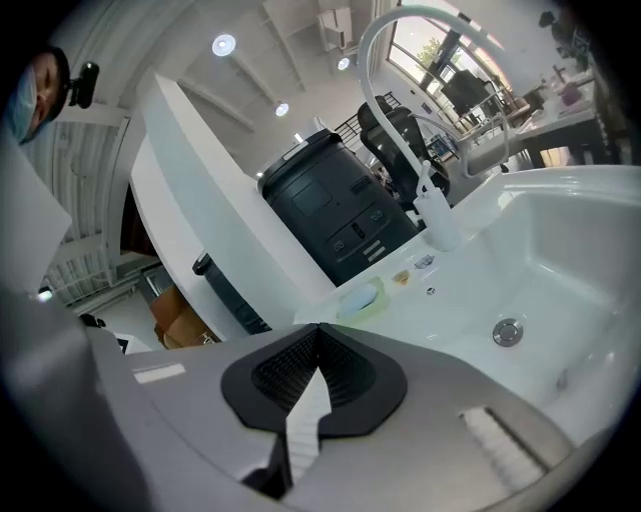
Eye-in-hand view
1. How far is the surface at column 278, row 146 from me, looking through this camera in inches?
188.9 inches
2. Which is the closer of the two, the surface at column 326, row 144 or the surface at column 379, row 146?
the surface at column 326, row 144
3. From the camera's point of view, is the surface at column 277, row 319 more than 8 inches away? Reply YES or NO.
YES
